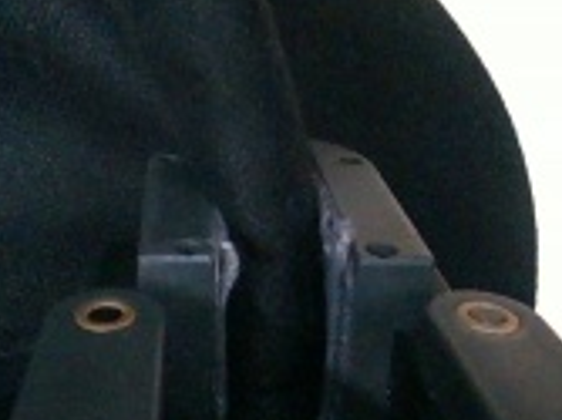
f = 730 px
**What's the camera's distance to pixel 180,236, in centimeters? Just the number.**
8.5

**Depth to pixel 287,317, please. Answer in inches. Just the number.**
3.6

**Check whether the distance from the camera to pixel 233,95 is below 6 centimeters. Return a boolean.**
false

